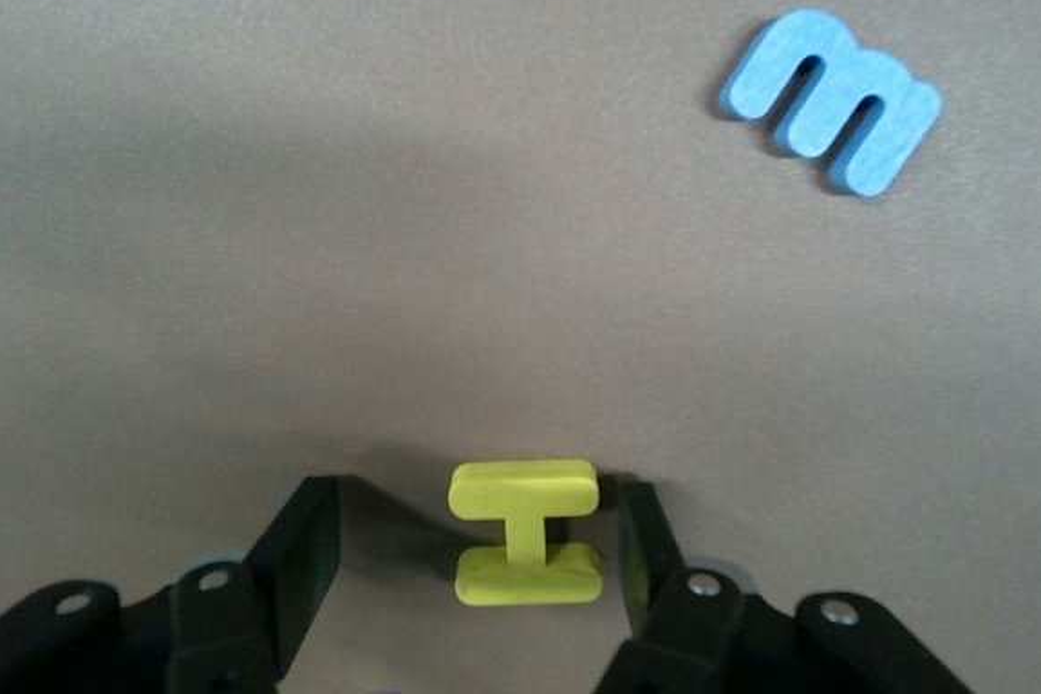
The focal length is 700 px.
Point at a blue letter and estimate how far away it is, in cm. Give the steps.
Location: (834, 102)
Opposite edges: (751, 46), (912, 153)
Span in pixels = sqrt((912 - 751)^2 + (153 - 46)^2) = 193 px
Actual span ≈ 3.7 cm
Distance from the camera = focal length * actual span / span in pixels = 700 * 3.7 / 193 = 13.4 cm
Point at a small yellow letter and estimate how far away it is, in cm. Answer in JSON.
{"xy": [521, 532], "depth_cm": 14.6}
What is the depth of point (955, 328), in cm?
14.4
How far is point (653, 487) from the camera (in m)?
0.150
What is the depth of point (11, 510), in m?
0.156
